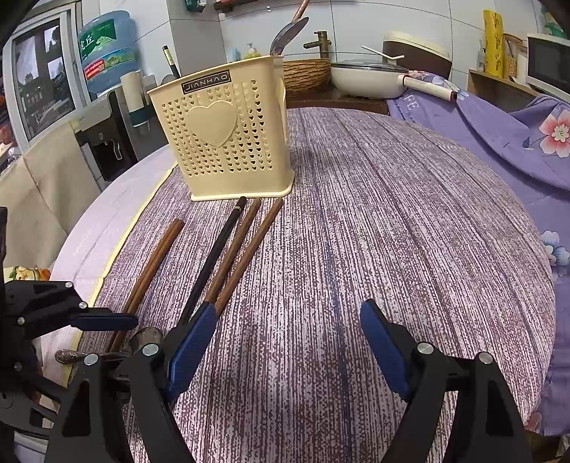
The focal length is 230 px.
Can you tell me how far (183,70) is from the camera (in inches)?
29.43

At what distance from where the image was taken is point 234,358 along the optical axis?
134 mm

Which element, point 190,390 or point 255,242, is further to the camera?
point 255,242

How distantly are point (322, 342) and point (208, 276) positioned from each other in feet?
0.36

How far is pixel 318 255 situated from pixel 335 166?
0.16 m

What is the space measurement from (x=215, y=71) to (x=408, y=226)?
0.23m

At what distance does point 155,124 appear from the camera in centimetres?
84.2

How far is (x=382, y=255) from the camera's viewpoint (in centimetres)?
18.0

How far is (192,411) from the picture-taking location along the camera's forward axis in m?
0.11

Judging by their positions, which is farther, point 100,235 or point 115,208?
point 115,208

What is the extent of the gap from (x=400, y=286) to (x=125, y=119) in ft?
3.37

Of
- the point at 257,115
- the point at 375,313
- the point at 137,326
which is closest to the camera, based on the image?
the point at 375,313

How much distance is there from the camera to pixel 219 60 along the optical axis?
938 millimetres

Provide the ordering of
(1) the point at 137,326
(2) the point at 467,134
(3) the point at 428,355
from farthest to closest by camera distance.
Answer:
(2) the point at 467,134, (1) the point at 137,326, (3) the point at 428,355

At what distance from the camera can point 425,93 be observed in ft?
1.71

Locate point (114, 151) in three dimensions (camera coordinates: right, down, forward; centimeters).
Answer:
(-75.4, -36.4, 77.2)

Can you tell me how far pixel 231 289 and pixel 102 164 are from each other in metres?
1.16

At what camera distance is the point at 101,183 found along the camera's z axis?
35.28 inches

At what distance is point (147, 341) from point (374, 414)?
167 millimetres

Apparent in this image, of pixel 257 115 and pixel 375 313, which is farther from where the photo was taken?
pixel 257 115

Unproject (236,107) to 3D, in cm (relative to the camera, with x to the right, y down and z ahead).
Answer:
(-4.6, -11.7, 19.3)

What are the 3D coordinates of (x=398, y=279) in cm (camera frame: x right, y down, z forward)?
(8.7, 3.6, 16.1)

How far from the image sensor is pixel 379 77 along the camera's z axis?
0.56 meters
